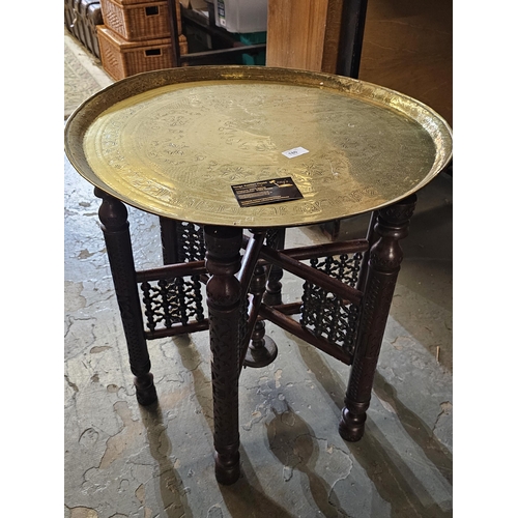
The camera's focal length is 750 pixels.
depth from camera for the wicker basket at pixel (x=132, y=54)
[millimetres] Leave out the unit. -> 2374
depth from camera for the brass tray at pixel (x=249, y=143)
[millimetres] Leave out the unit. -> 1100
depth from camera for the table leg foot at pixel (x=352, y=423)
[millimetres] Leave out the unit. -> 1265
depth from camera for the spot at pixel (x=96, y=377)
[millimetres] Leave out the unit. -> 1379
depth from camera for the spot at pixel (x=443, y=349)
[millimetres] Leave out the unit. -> 1461
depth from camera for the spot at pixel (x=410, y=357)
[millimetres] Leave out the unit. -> 1440
